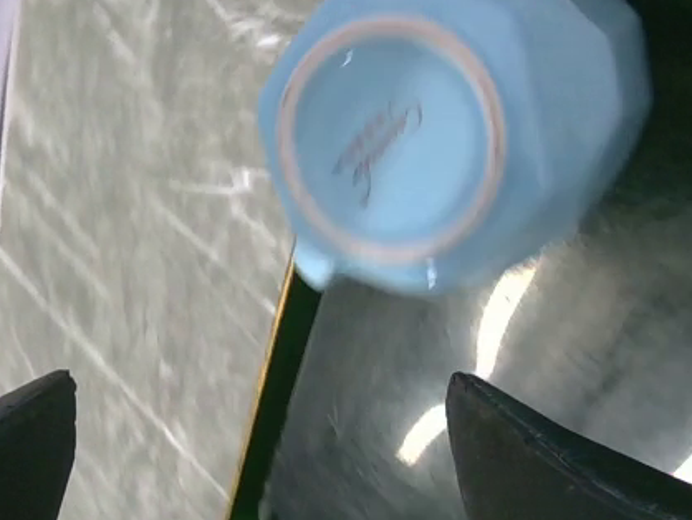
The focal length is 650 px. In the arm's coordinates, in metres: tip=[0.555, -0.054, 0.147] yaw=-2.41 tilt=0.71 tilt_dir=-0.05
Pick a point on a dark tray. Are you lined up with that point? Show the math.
Dark tray: pixel (648, 328)
Spot straight below the gripper: (445, 250)
Error right in the image ≈ 0.072 m
Error up in the image ≈ -0.017 m
Image right, in the arm's axes = (cos(yaw), sin(yaw)) = (cos(-2.41), sin(-2.41)) = (-0.744, -0.668)
Image up, in the arm's axes = (-sin(yaw), cos(yaw)) = (0.668, -0.744)
Move = error right · image right + error up · image up = 0.072 · (-0.744, -0.668) + (-0.017) · (0.668, -0.744) = (-0.065, -0.035) m
New position = tip + move = (0.555, -0.054) + (-0.065, -0.035) = (0.490, -0.089) m
Length of the move = √((-0.065)² + (-0.035)²) = 0.074 m
Lined up (within 0.02 m)? 0.074 ≥ 0.02, so no
